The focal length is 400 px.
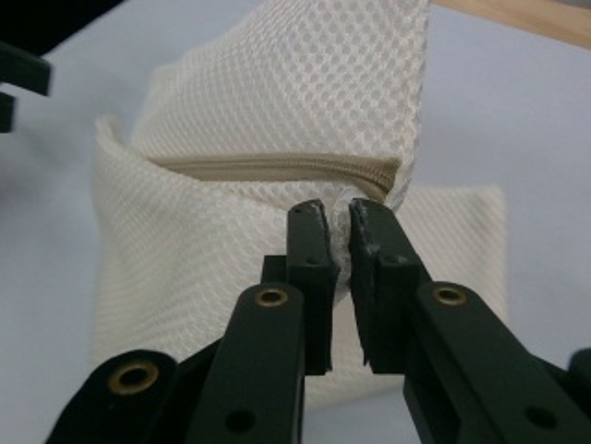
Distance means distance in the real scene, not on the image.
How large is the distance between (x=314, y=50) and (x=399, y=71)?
0.115 feet

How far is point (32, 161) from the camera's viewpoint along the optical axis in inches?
13.24

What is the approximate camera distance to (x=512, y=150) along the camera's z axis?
0.235m

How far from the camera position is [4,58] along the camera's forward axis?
0.861 feet

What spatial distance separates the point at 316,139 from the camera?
5.97 inches

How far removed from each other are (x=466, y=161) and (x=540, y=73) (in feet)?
0.311

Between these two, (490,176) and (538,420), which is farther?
(490,176)

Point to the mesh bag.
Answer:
(228,250)

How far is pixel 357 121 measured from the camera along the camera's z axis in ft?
0.479

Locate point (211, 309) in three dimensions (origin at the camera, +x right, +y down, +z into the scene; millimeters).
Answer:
(-32, 34, 156)

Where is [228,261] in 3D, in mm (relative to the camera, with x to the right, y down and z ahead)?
(-25, 15, 155)

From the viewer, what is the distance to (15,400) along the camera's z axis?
223 mm

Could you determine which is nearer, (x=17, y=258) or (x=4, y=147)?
(x=17, y=258)

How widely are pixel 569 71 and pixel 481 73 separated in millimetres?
56

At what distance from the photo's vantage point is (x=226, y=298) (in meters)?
0.151

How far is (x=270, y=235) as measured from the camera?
5.65 inches

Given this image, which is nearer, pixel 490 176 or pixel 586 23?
pixel 490 176

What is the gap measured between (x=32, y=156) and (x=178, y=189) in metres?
0.234
